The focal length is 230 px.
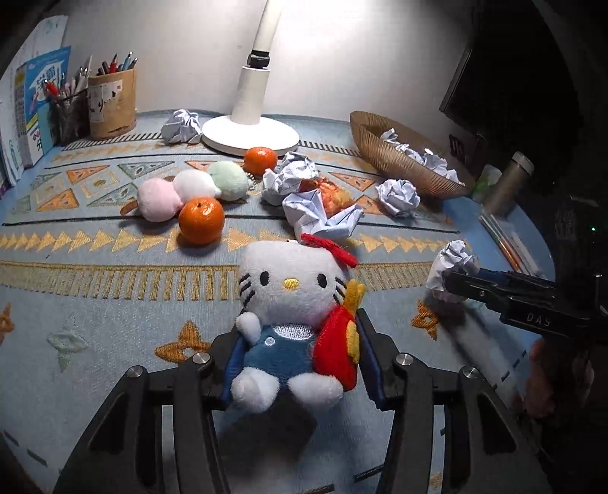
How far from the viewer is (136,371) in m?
0.06

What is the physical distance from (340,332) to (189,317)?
4.15 inches

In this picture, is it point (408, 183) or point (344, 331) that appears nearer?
point (344, 331)

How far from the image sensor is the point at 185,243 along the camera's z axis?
0.586ft

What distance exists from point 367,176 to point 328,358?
33.2 cm

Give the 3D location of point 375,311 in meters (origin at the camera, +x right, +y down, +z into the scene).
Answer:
(0.062, 0.048, 0.184)

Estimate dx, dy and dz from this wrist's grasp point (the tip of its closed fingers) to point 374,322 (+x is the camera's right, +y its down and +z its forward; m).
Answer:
(0.060, 0.021, 0.047)

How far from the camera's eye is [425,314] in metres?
0.20

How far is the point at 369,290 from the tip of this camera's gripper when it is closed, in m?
0.09

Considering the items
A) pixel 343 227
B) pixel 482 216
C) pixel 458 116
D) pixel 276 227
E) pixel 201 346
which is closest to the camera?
pixel 201 346

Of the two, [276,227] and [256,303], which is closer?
[256,303]

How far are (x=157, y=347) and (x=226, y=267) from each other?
0.266ft

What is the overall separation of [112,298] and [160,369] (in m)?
0.07

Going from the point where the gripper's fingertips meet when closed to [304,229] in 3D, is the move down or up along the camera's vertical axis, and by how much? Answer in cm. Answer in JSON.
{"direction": "up", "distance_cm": 5.5}

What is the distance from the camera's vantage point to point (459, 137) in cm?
49.6

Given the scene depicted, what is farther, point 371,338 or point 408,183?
point 408,183

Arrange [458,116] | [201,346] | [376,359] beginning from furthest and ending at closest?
[458,116] → [201,346] → [376,359]

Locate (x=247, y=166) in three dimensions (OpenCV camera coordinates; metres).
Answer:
(-0.064, -0.104, 0.260)

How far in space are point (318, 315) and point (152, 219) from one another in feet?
0.53

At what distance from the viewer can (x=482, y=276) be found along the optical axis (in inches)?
7.11

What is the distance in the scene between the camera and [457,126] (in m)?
0.47

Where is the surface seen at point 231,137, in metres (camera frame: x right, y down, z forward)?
(-0.100, -0.166, 0.293)

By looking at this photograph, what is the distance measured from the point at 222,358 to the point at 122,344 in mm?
97

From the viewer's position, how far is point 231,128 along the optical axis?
31.6cm

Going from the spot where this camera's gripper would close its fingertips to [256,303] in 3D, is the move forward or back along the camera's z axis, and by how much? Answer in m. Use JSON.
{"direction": "back", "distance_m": 0.037}

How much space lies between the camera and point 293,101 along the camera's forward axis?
39.2cm

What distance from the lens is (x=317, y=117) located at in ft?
1.40
